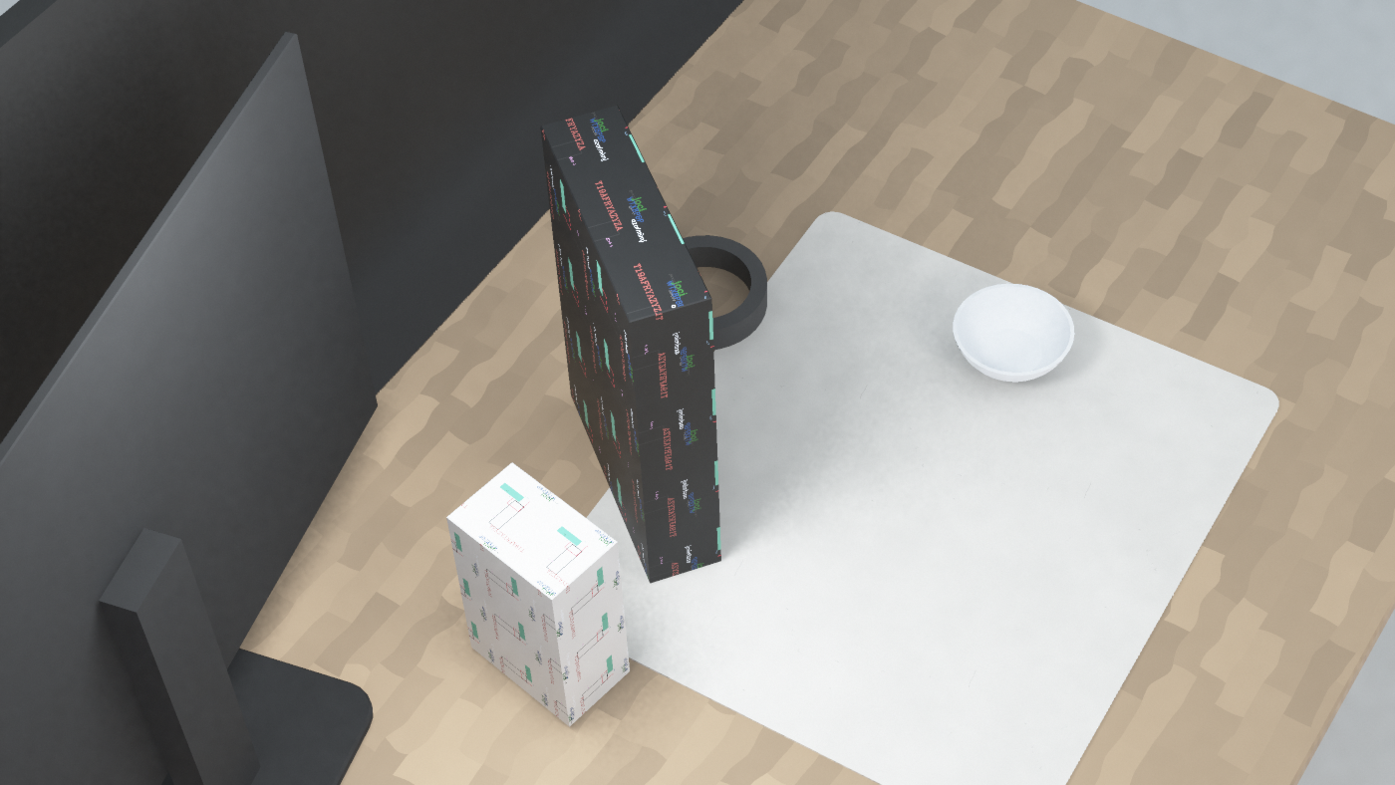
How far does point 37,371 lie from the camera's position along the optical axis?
1.558 metres

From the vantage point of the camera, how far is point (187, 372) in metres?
1.393

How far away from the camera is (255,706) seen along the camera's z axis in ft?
5.319

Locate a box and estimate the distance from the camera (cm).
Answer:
[541, 593], 149.5 cm

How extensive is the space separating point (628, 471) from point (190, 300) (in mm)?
379

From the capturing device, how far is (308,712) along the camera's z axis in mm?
1617

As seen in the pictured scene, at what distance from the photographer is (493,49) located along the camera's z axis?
1.896 m

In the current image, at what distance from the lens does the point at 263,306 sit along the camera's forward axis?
147.0cm

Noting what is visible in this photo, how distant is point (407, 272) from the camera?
1928 mm

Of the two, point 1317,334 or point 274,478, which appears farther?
point 1317,334

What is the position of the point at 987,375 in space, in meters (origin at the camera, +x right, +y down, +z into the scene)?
(0.222, -0.013, 1.774)

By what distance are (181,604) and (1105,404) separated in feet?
2.416

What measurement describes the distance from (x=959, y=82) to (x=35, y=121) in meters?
0.853

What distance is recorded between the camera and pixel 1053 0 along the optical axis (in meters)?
2.069

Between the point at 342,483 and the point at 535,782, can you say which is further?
the point at 342,483

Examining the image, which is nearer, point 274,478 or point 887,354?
point 274,478

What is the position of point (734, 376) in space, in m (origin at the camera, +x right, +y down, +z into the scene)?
(0.029, -0.013, 1.807)

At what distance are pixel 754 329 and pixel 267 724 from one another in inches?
19.51
